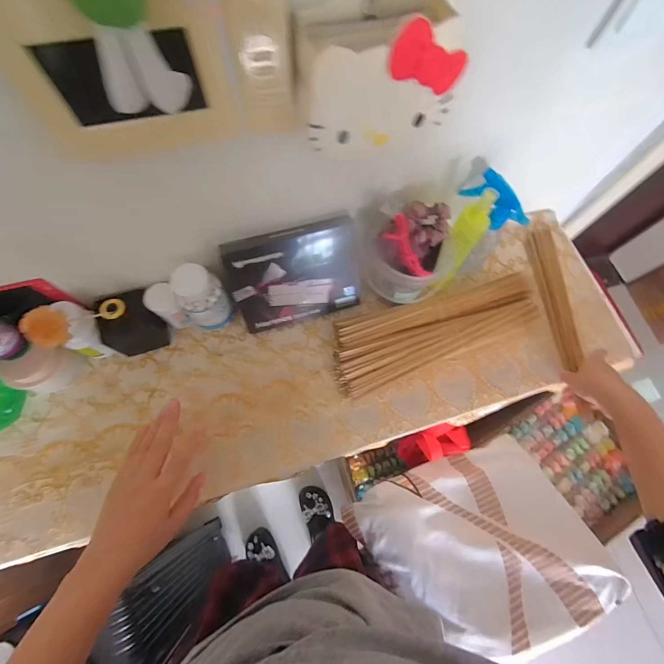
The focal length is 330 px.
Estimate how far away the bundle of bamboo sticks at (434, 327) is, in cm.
55.0
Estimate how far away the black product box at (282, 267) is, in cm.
51.3
